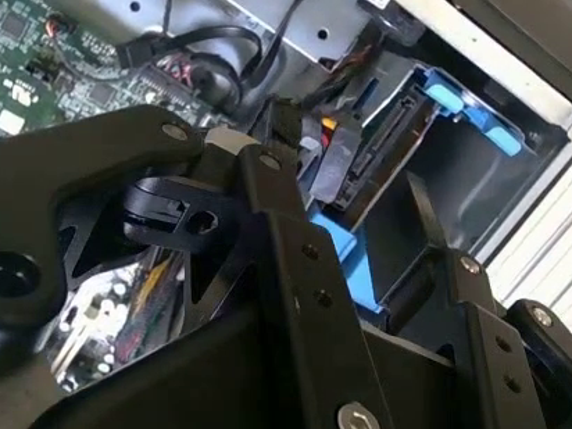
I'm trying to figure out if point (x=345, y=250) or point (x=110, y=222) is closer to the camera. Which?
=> point (x=110, y=222)
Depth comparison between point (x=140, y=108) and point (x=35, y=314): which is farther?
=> point (x=140, y=108)
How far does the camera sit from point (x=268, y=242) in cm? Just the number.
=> 8.9
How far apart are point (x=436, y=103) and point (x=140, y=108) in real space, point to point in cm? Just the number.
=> 14.2
